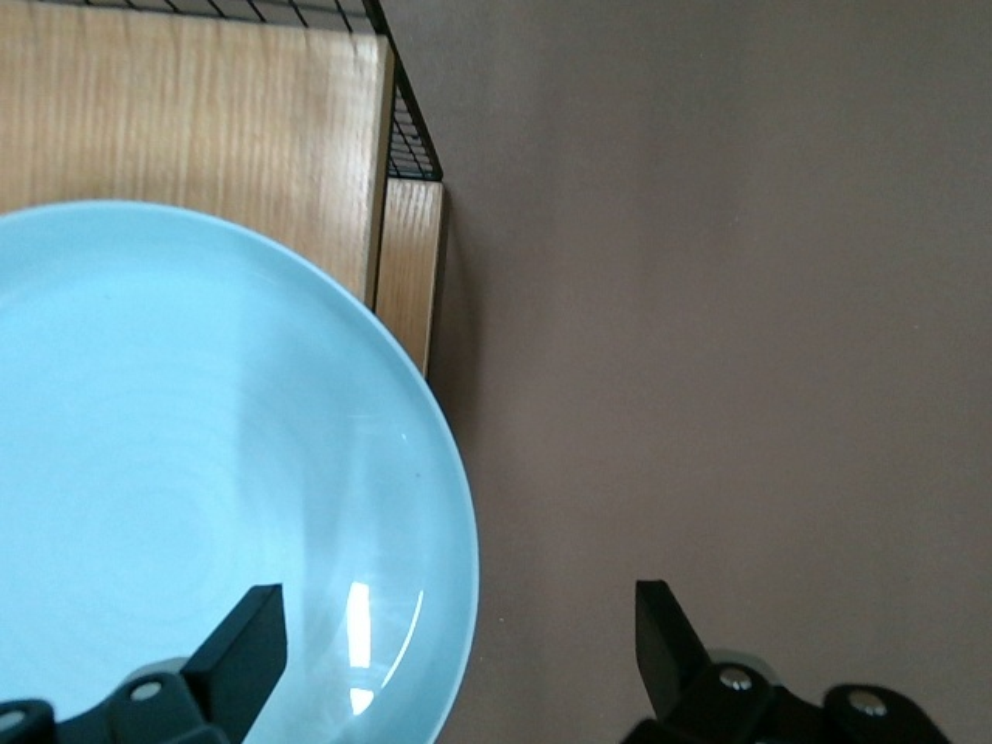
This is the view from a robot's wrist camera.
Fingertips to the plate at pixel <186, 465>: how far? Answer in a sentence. I'd put it at 8.3 cm.
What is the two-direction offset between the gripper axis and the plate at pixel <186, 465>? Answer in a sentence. Move 7.6 cm left and 3.4 cm up.
